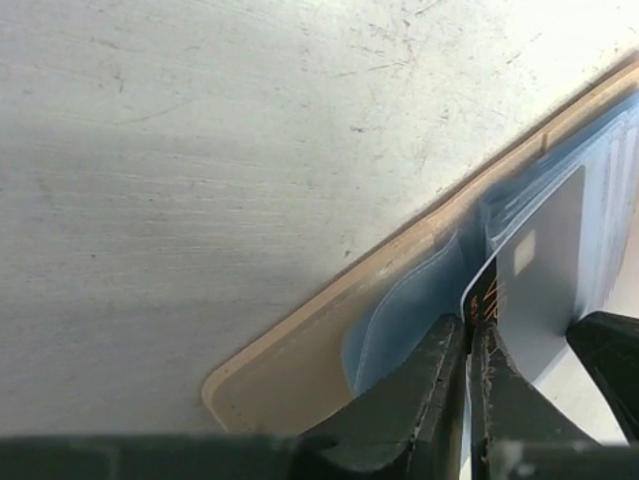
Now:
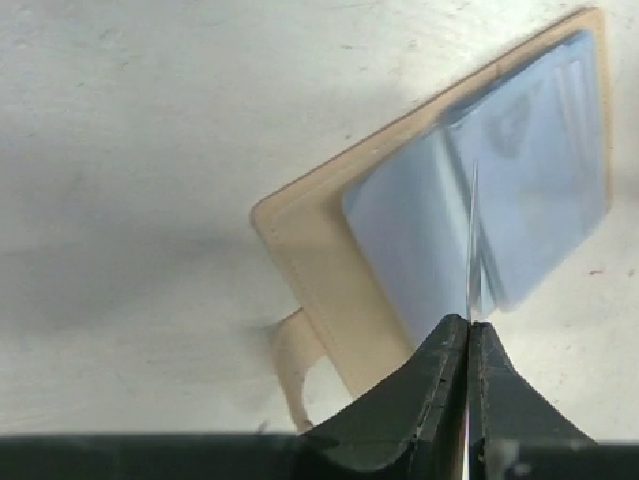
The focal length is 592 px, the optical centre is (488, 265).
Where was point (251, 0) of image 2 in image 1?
[218, 73]
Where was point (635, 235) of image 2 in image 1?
[631, 291]
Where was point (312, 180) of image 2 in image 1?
[294, 322]
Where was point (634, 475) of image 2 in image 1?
on the gripper
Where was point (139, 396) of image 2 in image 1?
out of view
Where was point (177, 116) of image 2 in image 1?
[78, 276]
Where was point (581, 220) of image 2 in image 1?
[597, 300]
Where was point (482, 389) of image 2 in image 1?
on the gripper
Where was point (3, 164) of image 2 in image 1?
out of view
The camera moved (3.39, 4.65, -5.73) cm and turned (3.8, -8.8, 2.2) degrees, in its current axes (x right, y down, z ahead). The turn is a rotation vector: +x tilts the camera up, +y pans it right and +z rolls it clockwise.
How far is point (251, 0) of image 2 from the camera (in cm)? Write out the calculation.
In image 1: (218, 73)
Lens distortion: small
Corrected for the turn = (218, 73) rotated by (-3.8, 8.8, -2.2) degrees = (319, 133)
Disparity in y = 133 − 0 = 133 px
Pixels from centre = 133 − 265 = -132 px
Depth = (focal length × move down − pixels from centre × move ahead) / disparity = (592 × 4.65 − (-132) × (-5.73)) / 133 = (2752.8 − 756.36) / 133 = 1996.44 / 133 = 15.0 cm
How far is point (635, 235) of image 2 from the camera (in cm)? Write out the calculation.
In image 1: (631, 291)
Lens distortion: small
Corrected for the turn = (631, 291) rotated by (-3.8, 8.8, -2.2) degrees = (735, 325)
Disparity in x = 735 − 635 = 100 px
Pixels from centre = 735 − 488 = 247 px
Depth = (focal length × move right − pixels from centre × move ahead) / disparity = (592 × 3.39 − 247 × (-5.73)) / 100 = (2006.88 − (-1415.31)) / 100 = 3422.19 / 100 = 34.2 cm
